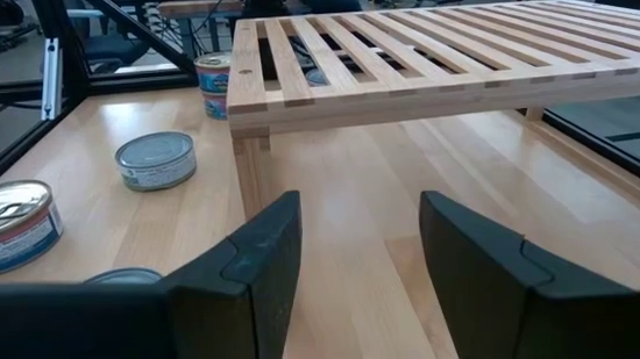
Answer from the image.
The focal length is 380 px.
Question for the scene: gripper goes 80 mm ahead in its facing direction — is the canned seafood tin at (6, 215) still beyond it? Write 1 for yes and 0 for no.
1
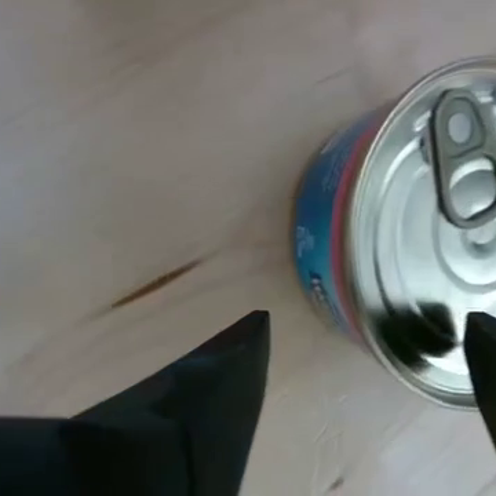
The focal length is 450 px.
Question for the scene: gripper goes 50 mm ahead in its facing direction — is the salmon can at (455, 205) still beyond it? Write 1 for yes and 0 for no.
0
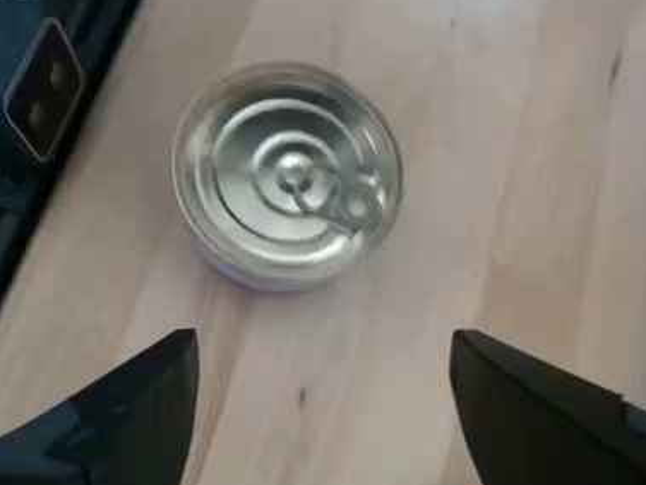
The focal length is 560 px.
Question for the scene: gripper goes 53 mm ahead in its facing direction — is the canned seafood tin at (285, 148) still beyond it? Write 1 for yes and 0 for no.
1
